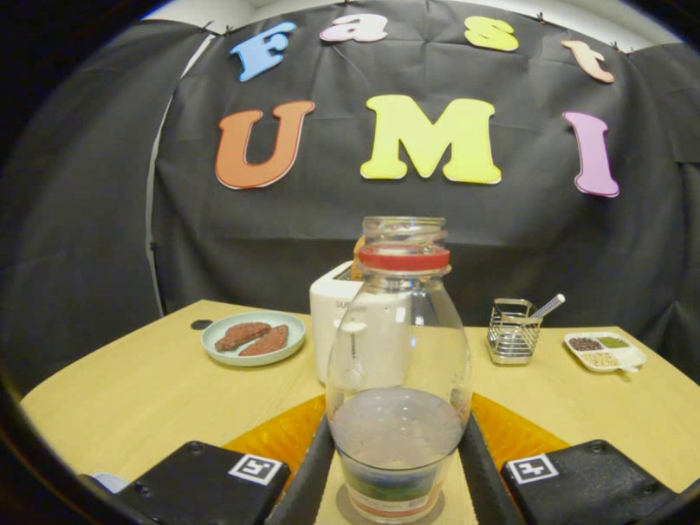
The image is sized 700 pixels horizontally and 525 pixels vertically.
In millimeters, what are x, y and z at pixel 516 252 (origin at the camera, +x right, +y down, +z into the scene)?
(380, -34, 574)

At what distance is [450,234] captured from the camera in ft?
2.01

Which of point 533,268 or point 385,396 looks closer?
point 385,396

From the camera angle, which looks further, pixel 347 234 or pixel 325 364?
pixel 347 234

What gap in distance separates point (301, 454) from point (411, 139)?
2.325ft

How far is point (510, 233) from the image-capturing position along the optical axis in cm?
57.4

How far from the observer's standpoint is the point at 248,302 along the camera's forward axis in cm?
77.5

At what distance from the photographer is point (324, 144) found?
2.241ft

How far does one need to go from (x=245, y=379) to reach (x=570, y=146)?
0.90m

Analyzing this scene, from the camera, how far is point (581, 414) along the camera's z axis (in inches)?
8.48

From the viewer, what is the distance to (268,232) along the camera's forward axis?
2.412 feet

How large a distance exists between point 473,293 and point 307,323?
1.260 ft

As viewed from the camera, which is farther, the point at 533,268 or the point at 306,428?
the point at 533,268

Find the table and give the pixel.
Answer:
(137, 387)

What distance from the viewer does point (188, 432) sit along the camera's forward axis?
23.9 centimetres

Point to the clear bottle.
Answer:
[398, 372]

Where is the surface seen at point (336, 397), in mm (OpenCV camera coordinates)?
(-7, 57, 95)

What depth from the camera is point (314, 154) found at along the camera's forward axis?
0.69m

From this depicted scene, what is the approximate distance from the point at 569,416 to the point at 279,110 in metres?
1.01

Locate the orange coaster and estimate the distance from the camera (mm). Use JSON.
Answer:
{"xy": [275, 435], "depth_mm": 91}
